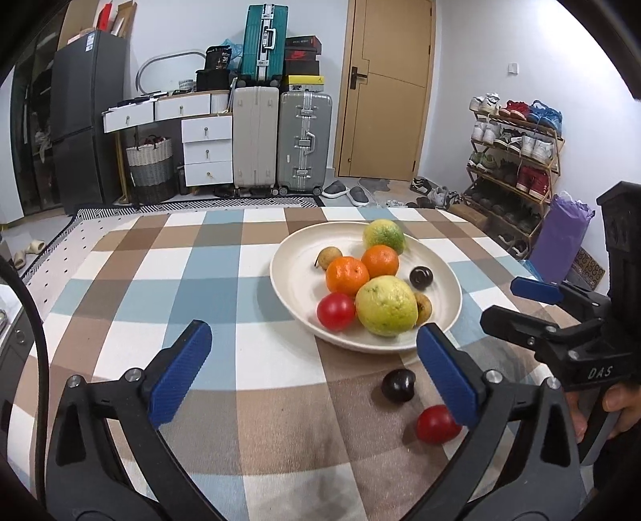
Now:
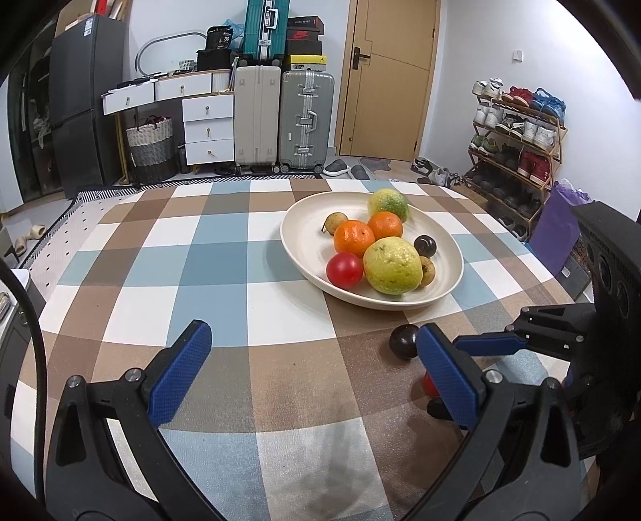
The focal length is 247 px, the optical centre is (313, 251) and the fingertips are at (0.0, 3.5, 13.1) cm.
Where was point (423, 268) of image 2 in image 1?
[419, 307]
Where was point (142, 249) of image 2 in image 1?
[133, 282]
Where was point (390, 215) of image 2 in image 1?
[385, 249]
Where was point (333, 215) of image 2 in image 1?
[326, 249]
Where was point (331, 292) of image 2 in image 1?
[321, 336]
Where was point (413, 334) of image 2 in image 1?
[406, 378]
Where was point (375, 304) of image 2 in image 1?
[367, 349]
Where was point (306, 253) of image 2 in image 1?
[297, 292]
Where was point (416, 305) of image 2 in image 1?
[411, 348]
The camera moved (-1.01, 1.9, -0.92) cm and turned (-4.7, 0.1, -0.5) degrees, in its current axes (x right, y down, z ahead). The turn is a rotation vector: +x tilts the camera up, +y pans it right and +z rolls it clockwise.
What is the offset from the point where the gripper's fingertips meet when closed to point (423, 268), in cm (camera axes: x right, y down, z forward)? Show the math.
Same point in image 1: (419, 307)
Lens distortion: too large to triangulate
Depth by eye ~ 23.2 cm
Right of the camera ~ 11.1 cm
Down from the camera ~ 1.7 cm
From the fingertips = (right, down, depth) - fingertips = (11.1, 1.7, 23.2) - (0.0, 3.5, 13.1) = (11.1, -1.8, 10.1) cm
Is that point where the fingertips would close? no
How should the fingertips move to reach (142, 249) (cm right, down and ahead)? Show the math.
Same point in image 1: (133, 282)
Lens distortion: too large to triangulate
Depth by eye ~ 25.9 cm
Right of the camera ~ -21.9 cm
Down from the camera ~ -0.2 cm
From the fingertips = (right, down, depth) - fingertips = (-21.9, -0.2, 25.9) - (0.0, 3.5, 13.1) = (-21.9, -3.7, 12.8) cm
Is that point where the fingertips would close? no
